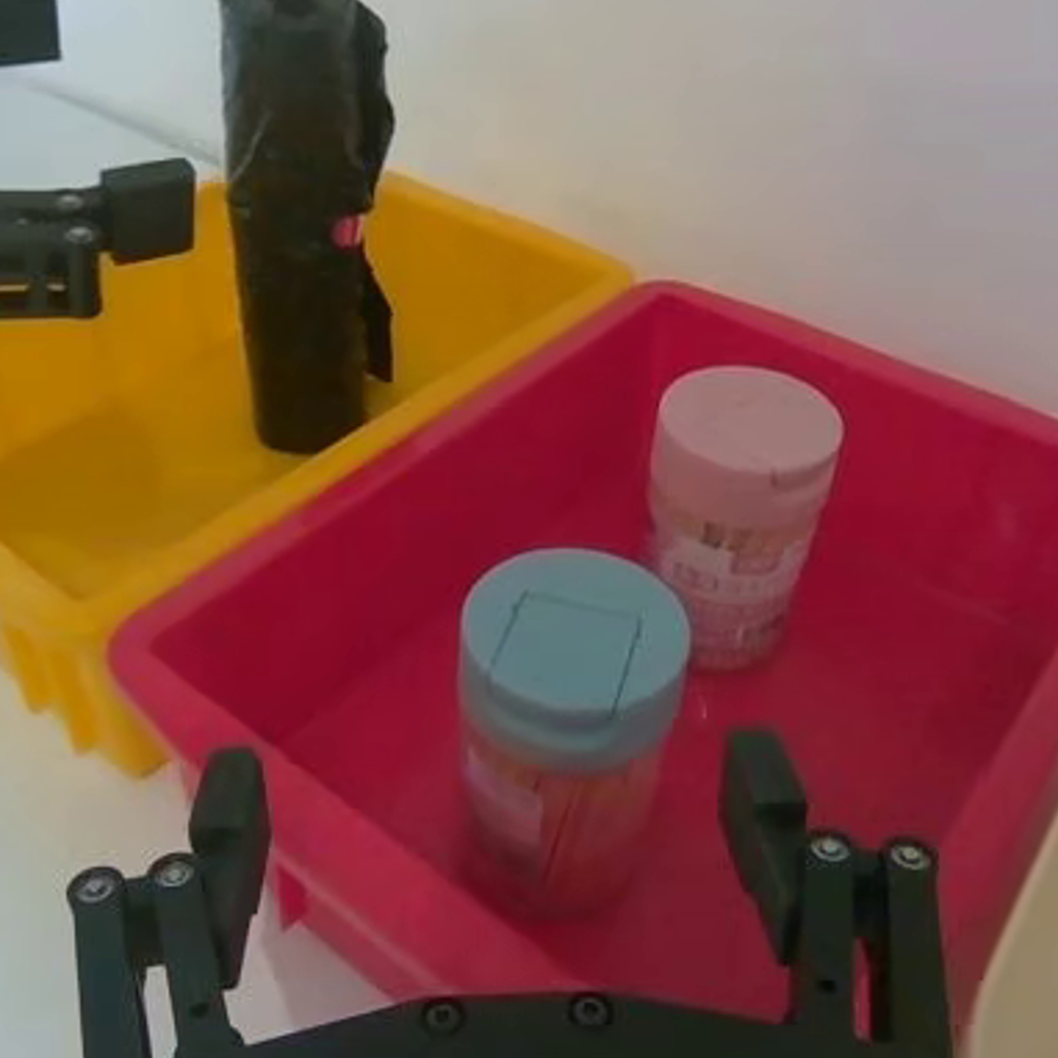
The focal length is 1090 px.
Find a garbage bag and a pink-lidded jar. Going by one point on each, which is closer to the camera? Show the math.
Garbage bag: at (300, 206), depth ≈ 34.1 cm
Pink-lidded jar: at (743, 497), depth ≈ 28.3 cm
Depths: 28.3 < 34.1
Closer: pink-lidded jar
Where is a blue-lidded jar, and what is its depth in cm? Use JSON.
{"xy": [571, 704], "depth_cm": 21.6}
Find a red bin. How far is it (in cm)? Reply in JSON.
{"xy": [951, 414], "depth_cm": 32.6}
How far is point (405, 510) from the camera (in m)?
0.305
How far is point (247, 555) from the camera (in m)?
0.268
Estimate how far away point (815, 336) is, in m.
0.353
